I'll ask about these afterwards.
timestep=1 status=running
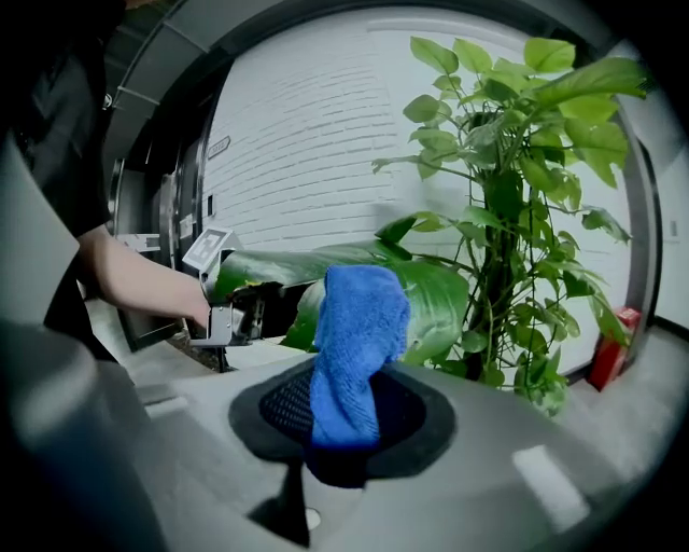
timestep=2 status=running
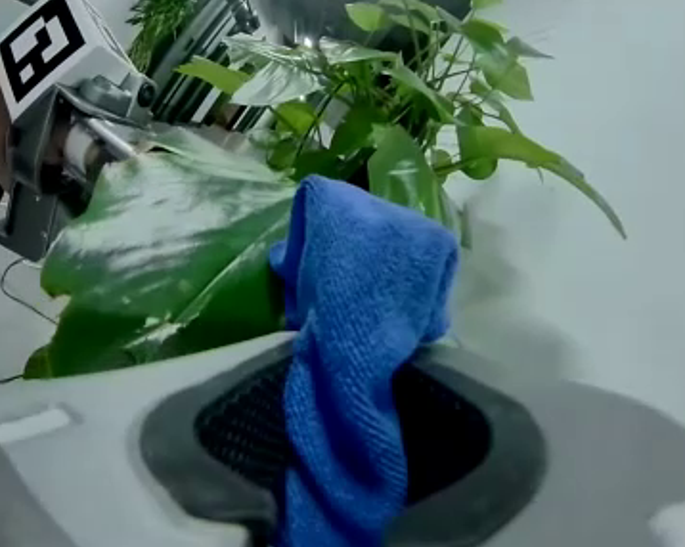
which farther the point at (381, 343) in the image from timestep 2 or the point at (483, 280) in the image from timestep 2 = point at (483, 280) in the image from timestep 2
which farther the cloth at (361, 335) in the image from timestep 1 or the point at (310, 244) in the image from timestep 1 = point at (310, 244) in the image from timestep 1
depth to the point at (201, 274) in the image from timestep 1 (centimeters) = 14.8
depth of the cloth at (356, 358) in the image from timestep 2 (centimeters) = 8.1
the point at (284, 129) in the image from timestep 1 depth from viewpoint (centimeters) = 69.5
